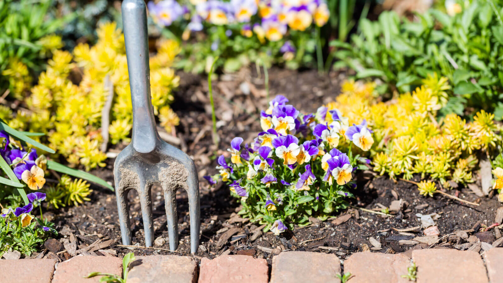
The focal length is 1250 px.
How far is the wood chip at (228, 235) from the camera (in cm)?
169.8
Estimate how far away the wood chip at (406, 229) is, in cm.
169.6
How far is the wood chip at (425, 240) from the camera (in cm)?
166.9
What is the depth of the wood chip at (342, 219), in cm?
171.3
